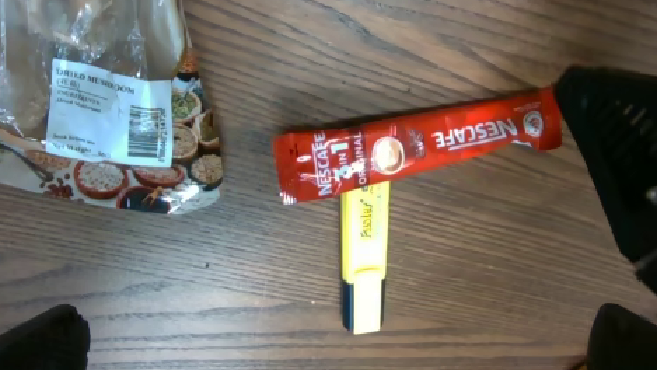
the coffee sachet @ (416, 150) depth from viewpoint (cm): 22.0
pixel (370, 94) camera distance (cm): 22.7
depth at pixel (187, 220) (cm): 23.3
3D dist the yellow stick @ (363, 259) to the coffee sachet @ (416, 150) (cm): 6.7
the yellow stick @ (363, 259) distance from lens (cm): 24.5
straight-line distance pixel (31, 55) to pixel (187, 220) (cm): 10.2
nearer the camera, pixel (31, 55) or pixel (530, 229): pixel (31, 55)
